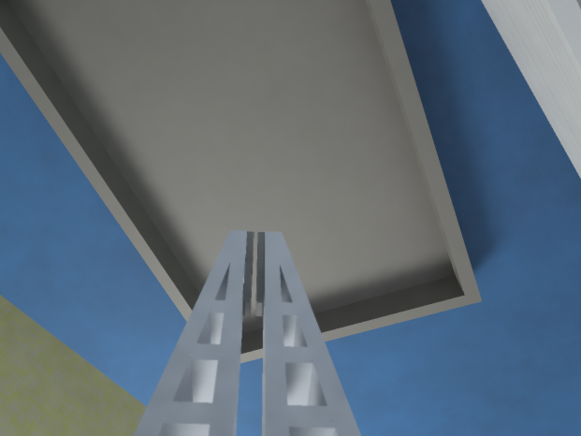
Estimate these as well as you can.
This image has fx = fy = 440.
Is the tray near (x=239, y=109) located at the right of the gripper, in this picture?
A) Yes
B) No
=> B
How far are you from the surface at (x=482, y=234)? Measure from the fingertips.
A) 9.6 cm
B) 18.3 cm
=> B
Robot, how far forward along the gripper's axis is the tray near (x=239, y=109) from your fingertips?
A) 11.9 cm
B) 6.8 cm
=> A
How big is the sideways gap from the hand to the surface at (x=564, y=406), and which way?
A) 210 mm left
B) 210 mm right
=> B
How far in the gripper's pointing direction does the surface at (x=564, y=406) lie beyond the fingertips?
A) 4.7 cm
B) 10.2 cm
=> B
